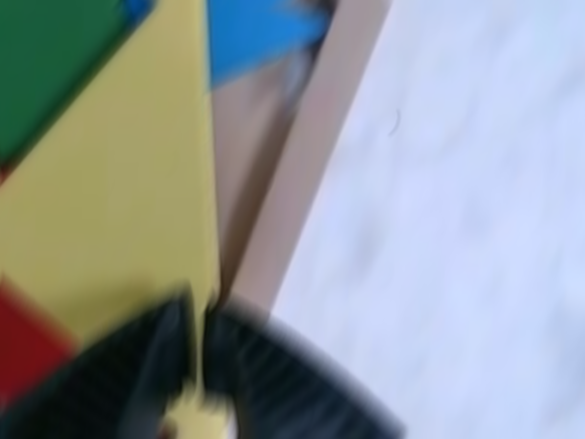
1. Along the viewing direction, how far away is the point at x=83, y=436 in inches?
It's 3.7 inches away.
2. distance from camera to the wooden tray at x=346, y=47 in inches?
Close to 5.9 inches.
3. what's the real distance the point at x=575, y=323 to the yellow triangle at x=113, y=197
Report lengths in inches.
approx 4.2 inches
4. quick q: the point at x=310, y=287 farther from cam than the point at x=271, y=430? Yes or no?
yes
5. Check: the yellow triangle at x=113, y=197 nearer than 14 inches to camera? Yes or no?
yes
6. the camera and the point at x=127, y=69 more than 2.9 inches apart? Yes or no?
yes
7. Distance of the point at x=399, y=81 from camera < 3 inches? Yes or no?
no
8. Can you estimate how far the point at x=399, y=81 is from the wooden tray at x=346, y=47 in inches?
roughly 0.6 inches
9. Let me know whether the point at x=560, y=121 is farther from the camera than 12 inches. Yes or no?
no
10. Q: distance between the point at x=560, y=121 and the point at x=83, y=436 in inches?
Around 4.8 inches, point to point.
